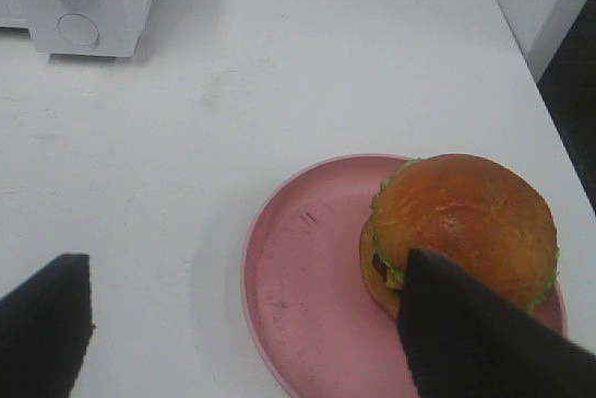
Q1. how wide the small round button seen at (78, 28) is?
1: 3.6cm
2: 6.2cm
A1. 1

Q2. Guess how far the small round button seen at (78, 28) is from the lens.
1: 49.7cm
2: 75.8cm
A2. 1

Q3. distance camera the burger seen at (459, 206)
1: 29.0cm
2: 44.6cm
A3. 1

